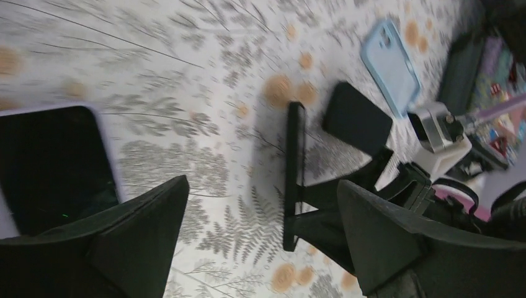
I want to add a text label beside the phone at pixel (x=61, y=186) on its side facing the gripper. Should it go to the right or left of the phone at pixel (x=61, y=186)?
right

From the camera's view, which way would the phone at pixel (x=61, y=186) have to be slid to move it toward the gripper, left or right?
right

